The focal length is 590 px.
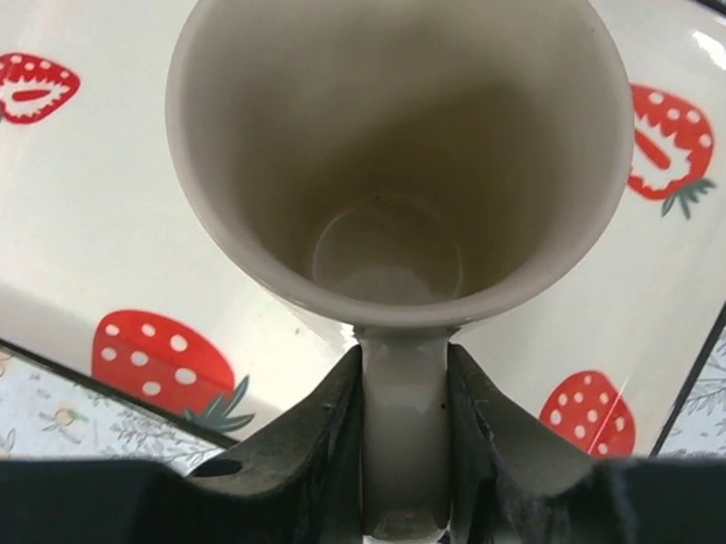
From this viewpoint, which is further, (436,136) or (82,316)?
(82,316)

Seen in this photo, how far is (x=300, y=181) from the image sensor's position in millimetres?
168

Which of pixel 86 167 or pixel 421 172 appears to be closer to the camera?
pixel 421 172

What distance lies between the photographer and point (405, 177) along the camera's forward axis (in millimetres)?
187

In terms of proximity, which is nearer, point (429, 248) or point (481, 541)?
point (481, 541)

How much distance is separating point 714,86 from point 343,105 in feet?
0.637

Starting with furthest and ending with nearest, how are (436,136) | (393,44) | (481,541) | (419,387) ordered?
(436,136) > (393,44) > (419,387) > (481,541)

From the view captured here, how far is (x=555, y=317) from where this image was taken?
0.268m

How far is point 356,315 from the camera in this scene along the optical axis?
98mm

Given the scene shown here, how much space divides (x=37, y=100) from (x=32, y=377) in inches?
4.98

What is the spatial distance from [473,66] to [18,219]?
9.00 inches

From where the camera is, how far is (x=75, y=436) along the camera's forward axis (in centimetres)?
28.8

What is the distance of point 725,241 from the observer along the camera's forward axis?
259 millimetres

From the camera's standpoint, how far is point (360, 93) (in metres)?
0.155

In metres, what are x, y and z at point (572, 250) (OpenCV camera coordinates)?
(0.036, -0.004, 0.099)

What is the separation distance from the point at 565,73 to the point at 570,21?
0.010 metres

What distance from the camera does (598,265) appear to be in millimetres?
265

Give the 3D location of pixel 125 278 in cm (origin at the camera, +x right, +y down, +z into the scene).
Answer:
(-10.7, 0.3, 27.7)

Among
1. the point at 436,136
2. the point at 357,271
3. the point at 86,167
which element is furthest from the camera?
the point at 86,167

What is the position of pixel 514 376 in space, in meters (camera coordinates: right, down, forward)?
(0.071, 0.049, 0.271)

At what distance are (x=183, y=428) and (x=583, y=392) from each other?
0.183 meters

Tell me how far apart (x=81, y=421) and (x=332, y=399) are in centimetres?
22.8

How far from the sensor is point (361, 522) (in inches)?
4.75
